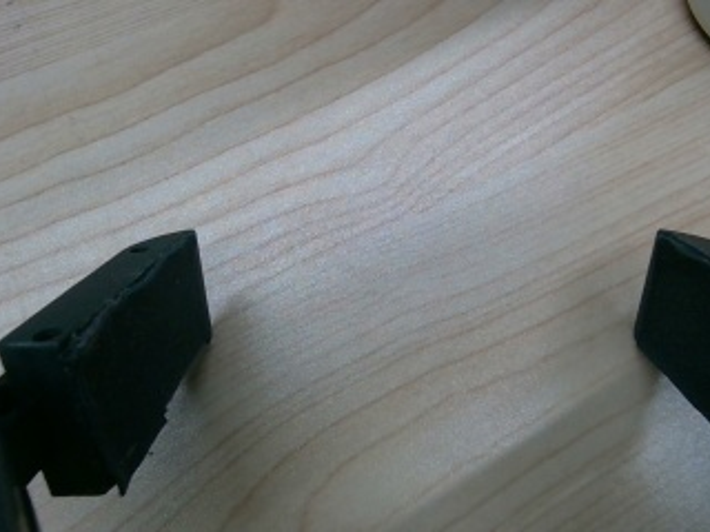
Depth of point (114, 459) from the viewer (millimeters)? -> Approx. 65 mm
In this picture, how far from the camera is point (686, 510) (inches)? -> Approx. 3.2 in
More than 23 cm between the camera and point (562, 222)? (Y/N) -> N
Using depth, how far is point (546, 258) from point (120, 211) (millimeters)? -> Approx. 97 mm
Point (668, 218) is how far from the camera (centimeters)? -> Approx. 10.5 cm
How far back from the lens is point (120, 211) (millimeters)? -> Approx. 114 mm
